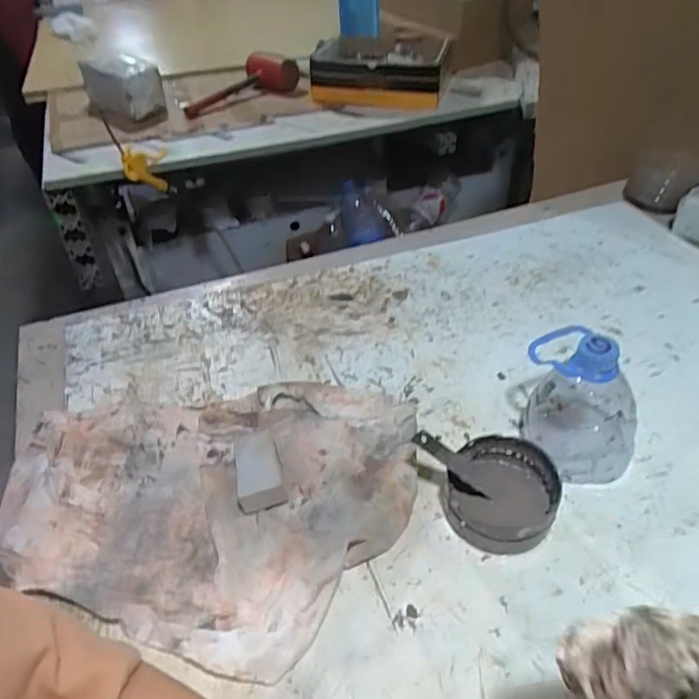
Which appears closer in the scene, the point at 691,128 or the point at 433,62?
the point at 691,128

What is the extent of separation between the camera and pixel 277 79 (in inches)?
63.29

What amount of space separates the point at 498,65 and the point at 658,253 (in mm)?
926

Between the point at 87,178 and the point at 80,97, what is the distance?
613mm

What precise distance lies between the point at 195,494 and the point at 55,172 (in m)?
1.031

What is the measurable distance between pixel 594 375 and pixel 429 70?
1089mm

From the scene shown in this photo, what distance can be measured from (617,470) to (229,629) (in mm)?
357

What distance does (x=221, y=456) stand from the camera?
553 mm

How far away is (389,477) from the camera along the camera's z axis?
511mm

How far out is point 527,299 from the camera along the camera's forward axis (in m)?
0.730

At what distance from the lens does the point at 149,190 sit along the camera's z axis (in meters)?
2.159

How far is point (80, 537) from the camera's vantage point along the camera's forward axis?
498 mm

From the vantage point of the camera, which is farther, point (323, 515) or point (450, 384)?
point (450, 384)

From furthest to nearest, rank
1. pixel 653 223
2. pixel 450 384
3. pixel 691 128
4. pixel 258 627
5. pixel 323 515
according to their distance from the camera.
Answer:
pixel 691 128 → pixel 653 223 → pixel 450 384 → pixel 323 515 → pixel 258 627

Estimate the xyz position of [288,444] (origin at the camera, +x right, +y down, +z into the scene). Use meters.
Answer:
(-0.058, 0.089, 0.553)

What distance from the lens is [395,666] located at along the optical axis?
41.1cm

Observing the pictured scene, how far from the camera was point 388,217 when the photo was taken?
5.568ft

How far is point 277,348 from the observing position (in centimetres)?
69.5

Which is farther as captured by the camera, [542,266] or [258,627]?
[542,266]

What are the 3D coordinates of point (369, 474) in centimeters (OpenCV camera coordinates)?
(1.7, 11.1, 52.0)

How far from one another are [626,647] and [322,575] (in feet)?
0.851

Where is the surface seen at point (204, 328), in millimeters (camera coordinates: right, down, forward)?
(-180, -26, 730)

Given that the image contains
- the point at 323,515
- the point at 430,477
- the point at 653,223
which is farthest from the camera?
the point at 653,223
